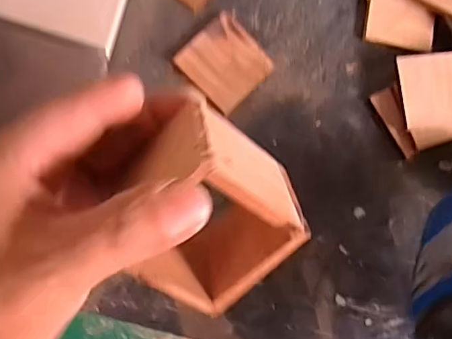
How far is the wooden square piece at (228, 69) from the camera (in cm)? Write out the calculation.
Edges: (196, 33), (252, 92)
True size ≈ 5.5 cm
Size in pixels = √((252 − 196)² + (92 − 33)²) = 81 px
Focal length ≈ 520 px
Distance = focal length × true size / size in pixels = 520 × 5.5 / 81 = 35.3 cm
